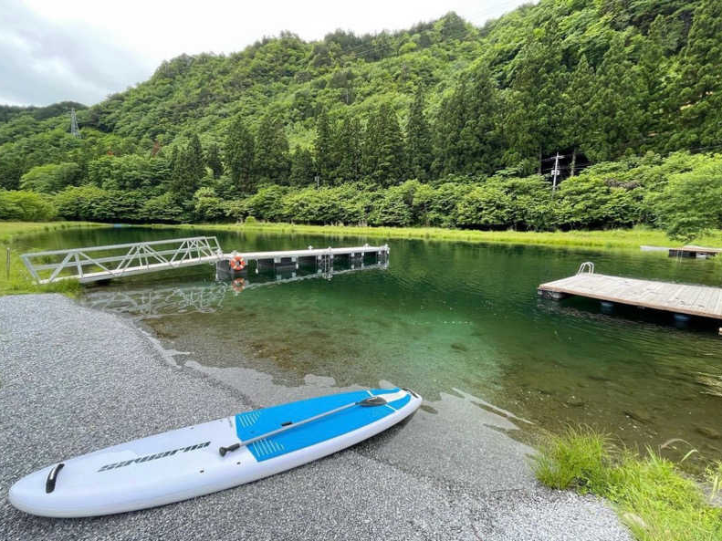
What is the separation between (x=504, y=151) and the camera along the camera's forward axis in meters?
49.7

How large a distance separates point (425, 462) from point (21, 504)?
188 inches

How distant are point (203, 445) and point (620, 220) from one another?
46265 mm

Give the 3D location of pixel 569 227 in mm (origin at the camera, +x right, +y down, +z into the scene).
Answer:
(26424, -5457, 40799)

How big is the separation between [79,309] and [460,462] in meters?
13.5

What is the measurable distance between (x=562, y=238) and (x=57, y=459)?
137ft

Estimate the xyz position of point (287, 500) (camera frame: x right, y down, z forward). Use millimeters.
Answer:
(-901, 2800, 3926)

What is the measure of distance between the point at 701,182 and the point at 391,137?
146ft

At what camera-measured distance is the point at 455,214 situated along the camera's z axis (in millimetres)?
47161

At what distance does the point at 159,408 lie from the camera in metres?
5.77

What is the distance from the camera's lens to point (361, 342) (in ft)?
32.4

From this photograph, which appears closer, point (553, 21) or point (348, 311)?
point (348, 311)

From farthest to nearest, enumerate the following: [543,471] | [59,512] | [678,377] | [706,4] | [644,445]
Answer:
1. [706,4]
2. [678,377]
3. [644,445]
4. [543,471]
5. [59,512]

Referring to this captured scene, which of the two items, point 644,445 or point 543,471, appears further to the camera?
point 644,445

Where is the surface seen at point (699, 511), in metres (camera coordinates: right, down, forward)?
(3.68, 2.62, 3.48)

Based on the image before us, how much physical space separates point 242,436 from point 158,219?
74.7m

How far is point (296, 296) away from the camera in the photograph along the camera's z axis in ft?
50.2

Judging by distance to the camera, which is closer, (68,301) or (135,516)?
(135,516)

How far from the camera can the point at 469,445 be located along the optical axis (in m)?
5.31

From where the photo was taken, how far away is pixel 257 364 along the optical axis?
8.14m

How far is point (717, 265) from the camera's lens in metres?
22.2

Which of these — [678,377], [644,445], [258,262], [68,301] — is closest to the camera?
[644,445]

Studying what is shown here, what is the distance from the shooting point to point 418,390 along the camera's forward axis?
713cm
